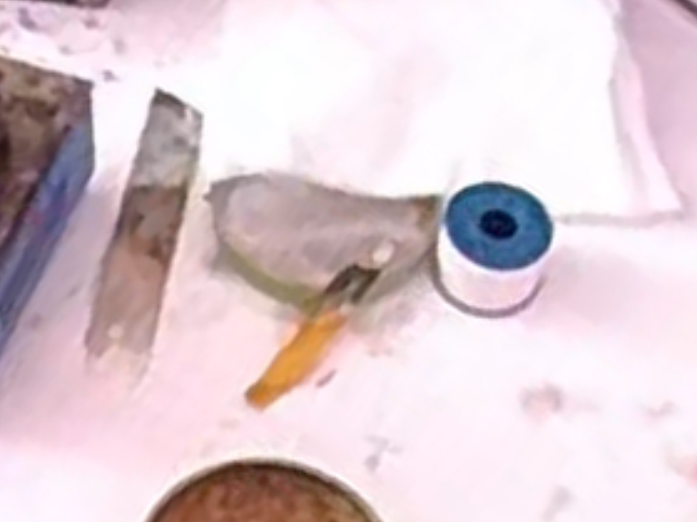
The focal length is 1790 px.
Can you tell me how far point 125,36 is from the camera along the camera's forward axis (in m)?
0.563

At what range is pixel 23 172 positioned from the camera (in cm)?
47.0

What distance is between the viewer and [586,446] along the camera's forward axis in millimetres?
486

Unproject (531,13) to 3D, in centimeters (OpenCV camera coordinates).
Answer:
(5.5, -7.5, 54.5)

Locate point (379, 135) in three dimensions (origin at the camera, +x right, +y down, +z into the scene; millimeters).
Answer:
(9, -37, 524)

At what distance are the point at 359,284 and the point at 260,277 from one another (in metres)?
0.033

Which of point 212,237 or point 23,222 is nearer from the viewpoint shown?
point 23,222

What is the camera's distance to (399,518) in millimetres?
472

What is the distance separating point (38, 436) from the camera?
1.570ft

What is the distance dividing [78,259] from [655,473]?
0.556 ft

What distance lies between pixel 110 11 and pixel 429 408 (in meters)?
0.174

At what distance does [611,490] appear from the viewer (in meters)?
0.478

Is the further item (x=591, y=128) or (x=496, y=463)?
(x=591, y=128)

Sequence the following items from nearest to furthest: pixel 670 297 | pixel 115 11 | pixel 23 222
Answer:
1. pixel 23 222
2. pixel 670 297
3. pixel 115 11

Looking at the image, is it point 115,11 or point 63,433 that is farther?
point 115,11

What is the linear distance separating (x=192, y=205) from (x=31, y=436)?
8.8 centimetres

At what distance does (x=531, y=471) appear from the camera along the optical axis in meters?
0.482

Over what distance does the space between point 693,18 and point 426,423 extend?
16.9cm

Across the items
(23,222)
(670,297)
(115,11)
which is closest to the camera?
(23,222)

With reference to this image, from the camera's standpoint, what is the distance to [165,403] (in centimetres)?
48.7

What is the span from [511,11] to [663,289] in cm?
9.7

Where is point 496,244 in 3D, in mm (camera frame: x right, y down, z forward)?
(41, -5, 504)

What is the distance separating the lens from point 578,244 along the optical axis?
0.522 meters
